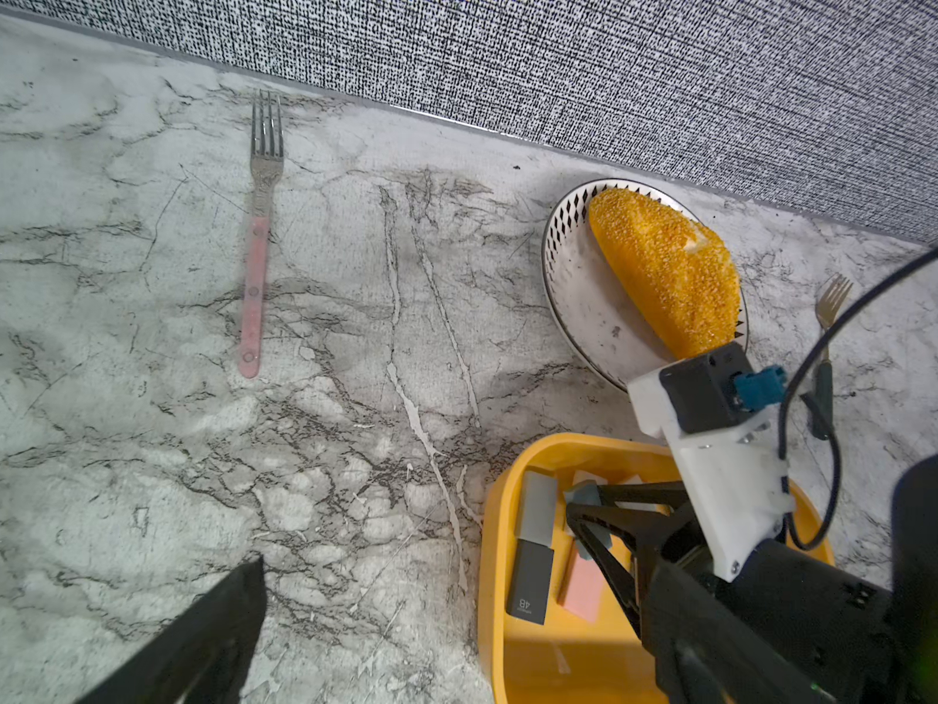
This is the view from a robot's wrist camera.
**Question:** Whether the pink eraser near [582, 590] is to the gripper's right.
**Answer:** Yes

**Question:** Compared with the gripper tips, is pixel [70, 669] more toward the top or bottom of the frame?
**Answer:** Bottom

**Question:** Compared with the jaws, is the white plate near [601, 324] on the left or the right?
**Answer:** right

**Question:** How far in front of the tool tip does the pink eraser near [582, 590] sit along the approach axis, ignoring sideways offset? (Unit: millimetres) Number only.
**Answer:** 108

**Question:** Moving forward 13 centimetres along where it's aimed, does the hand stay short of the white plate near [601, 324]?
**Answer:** Yes

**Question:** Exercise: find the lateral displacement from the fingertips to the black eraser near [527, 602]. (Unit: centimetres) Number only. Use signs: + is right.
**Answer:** +5.0

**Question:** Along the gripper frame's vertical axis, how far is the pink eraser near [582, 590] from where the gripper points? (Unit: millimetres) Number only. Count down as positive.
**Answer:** +161

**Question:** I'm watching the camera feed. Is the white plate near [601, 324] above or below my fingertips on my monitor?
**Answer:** Above

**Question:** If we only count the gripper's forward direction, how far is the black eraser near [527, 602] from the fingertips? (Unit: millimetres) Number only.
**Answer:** 96

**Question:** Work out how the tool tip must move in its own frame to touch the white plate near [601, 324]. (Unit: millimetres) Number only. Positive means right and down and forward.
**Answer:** +133, +41, +254

